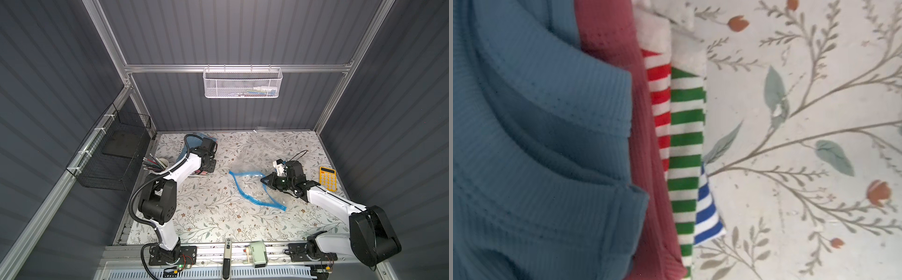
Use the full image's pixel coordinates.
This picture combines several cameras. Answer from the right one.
[request] Does the gap between the lens and pixel (843, 131) exceed 72 millimeters?
[reply] yes
[request] Looking at this photo, what's the depth of pixel (467, 184)?
[reply] 95 millimeters
[request] What's the difference between how far pixel (837, 45) is and how far pixel (486, 214) is from the camera?
[reply] 73 millimeters
[request] I need to know: is pixel (845, 262) over 85 millimeters from the camera?
[reply] yes
[request] Pixel (675, 264) from pixel (843, 131), distance?
[reply] 103 millimeters
[request] Out of pixel (675, 264) and pixel (747, 89), which is closer in?
[reply] pixel (675, 264)
